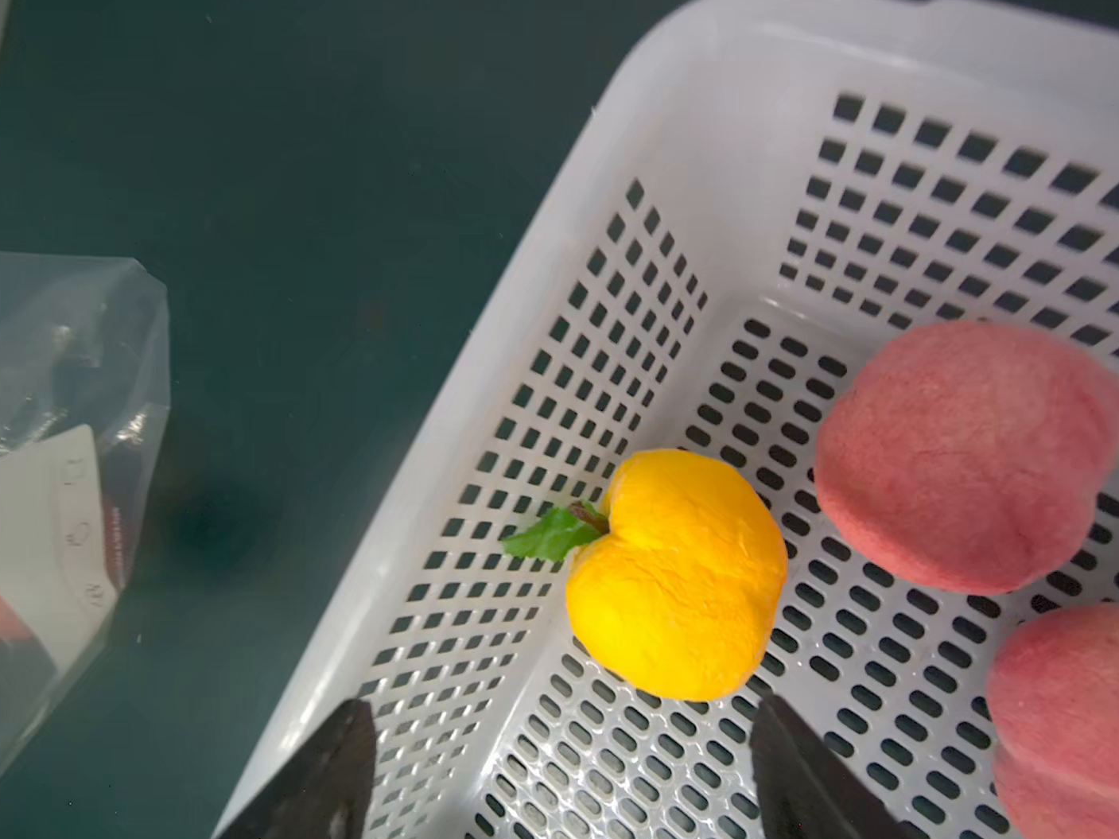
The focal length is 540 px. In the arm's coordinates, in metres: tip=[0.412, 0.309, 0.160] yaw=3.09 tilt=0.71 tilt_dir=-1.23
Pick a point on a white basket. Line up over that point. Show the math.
White basket: pixel (681, 57)
Going straight down, the gripper lands at: (619, 655)
Offset right in the image ≈ 0.026 m
Offset up in the image ≈ 0.145 m
Image right, in the arm's axes = (cos(yaw), sin(yaw)) = (cos(3.09), sin(3.09)) = (-0.999, 0.052)
Image up, in the arm's axes = (-sin(yaw), cos(yaw)) = (-0.052, -0.999)
Move = offset right × image right + offset up × image up = 0.026 × (-0.999, 0.052) + 0.145 × (-0.052, -0.999) = (-0.034, -0.144) m
New position = tip + move = (0.412, 0.309) + (-0.034, -0.144) = (0.378, 0.165) m
Length of the move = √((-0.034)² + (-0.144)²) = 0.148 m
Lined up before the move (within 0.02 m)? 0.148 ≥ 0.02, so no
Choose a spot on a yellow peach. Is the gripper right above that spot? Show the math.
Yellow peach: pixel (678, 576)
Going straight down, the gripper lands at: (619, 655)
Offset right in the image ≈ 0.018 m
Offset up in the image ≈ 0.022 m
Image right, in the arm's axes = (cos(yaw), sin(yaw)) = (cos(3.09), sin(3.09)) = (-0.999, 0.052)
Image up, in the arm's axes = (-sin(yaw), cos(yaw)) = (-0.052, -0.999)
Move = offset right × image right + offset up × image up = 0.018 × (-0.999, 0.052) + 0.022 × (-0.052, -0.999) = (-0.019, -0.021) m
New position = tip + move = (0.412, 0.309) + (-0.019, -0.021) = (0.393, 0.288) m
Length of the move = √((-0.019)² + (-0.021)²) = 0.028 m
Lined up (within 0.02 m)? 0.028 ≥ 0.02, so no
